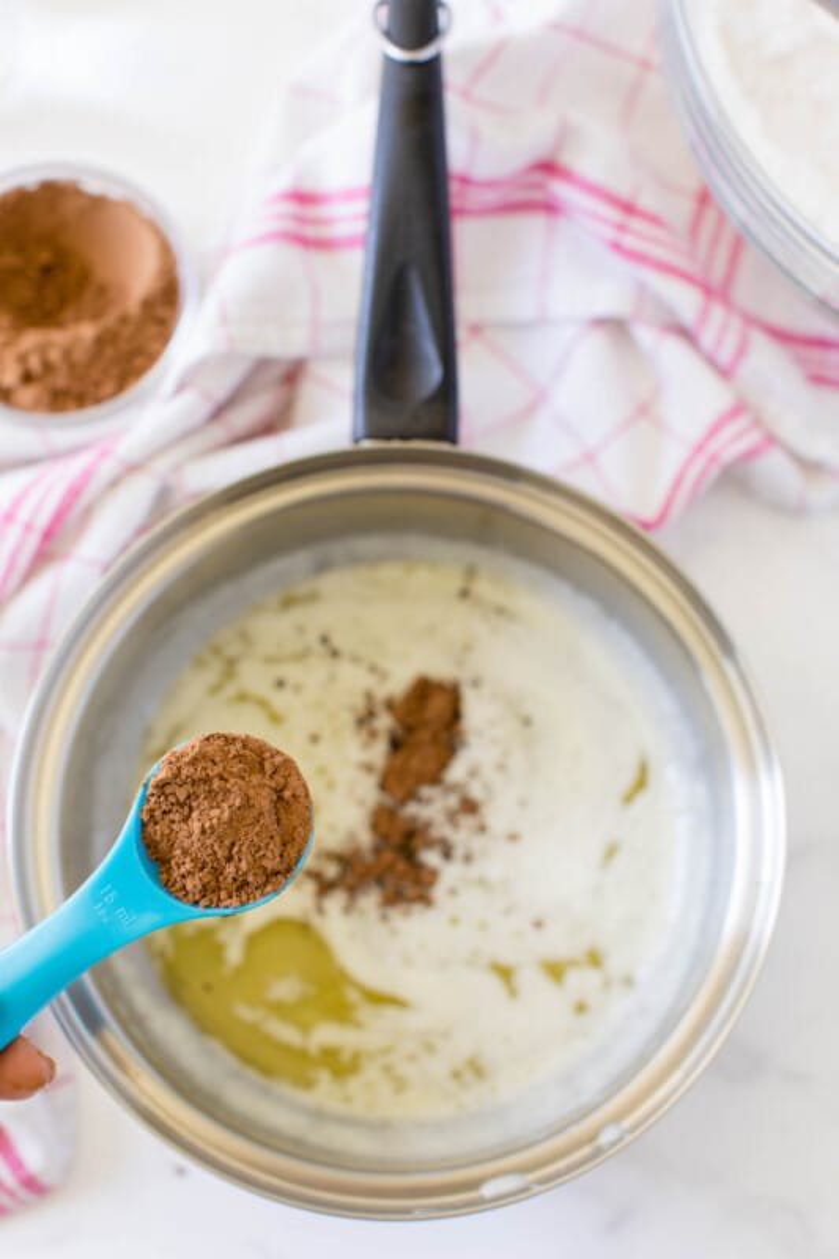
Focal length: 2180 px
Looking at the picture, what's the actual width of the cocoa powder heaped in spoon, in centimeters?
4.1
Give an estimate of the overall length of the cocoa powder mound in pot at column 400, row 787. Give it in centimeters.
6.7
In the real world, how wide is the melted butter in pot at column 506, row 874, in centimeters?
16.3
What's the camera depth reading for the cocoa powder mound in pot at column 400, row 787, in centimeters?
63.5
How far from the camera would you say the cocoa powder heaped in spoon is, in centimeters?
52.5
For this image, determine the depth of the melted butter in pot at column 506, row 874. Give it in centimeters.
63.8
